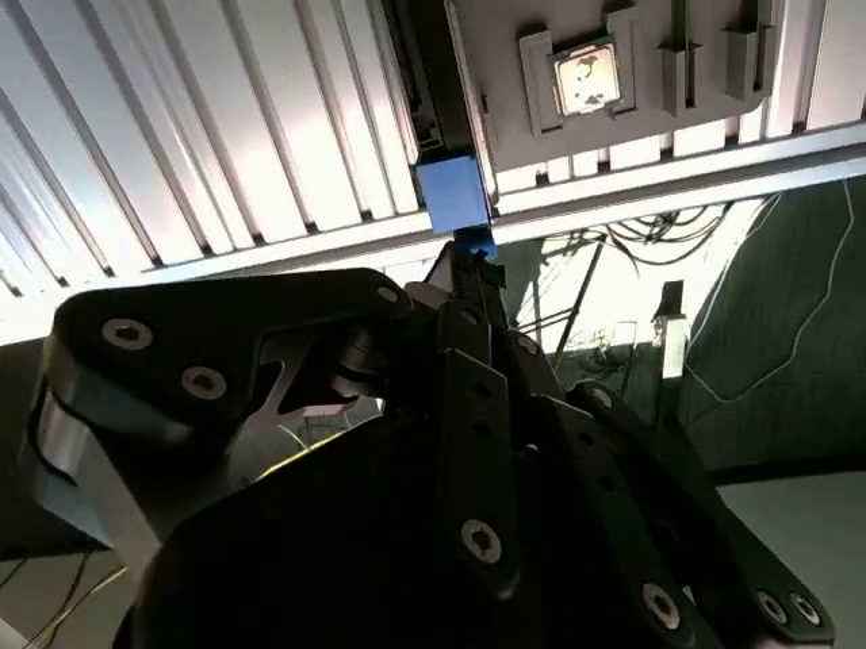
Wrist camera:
A gripper closing on the processor chip needs an opening of about 3 centimeters.
From the lens, the processor chip is about 30 centimeters away.
